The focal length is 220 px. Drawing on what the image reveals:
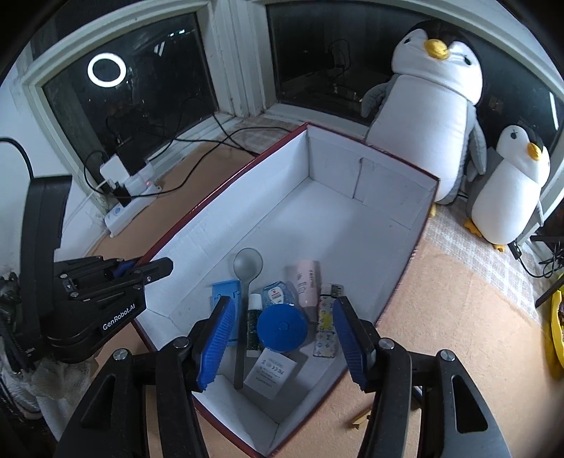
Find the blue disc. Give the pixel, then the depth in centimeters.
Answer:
(281, 328), 20.3 centimeters

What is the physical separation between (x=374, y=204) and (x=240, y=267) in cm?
20.8

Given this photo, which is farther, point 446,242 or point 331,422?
point 446,242

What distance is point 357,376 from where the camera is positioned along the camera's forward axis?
6.9cm

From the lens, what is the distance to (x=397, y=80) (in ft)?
0.670

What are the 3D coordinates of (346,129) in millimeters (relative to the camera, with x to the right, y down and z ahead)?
(137, -250, 408)

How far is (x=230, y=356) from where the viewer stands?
215mm

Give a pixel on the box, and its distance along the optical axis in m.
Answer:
(197, 215), 0.202 m

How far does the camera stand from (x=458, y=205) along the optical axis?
0.304 meters

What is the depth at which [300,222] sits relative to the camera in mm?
301

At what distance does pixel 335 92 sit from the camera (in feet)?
1.659

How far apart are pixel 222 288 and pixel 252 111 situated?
47.0 cm

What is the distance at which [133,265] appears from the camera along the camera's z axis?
169 mm

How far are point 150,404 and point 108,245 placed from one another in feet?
0.972

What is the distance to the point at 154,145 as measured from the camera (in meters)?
0.405

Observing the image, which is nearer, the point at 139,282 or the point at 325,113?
the point at 139,282

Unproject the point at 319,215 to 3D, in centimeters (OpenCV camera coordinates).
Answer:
(5.1, -4.1, 30.5)

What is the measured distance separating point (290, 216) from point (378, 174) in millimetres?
136

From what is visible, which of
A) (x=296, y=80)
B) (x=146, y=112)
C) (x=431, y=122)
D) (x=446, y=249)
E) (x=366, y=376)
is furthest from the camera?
(x=296, y=80)
